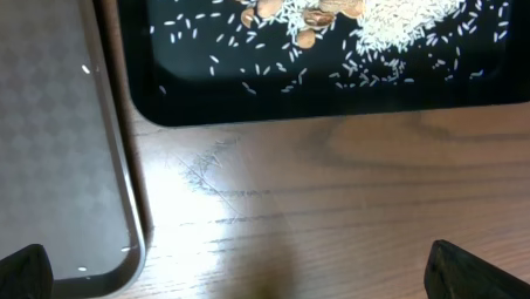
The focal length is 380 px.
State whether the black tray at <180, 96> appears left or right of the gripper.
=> left
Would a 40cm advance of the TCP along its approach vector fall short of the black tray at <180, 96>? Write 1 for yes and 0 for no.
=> 0
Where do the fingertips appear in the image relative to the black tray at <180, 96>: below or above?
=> below
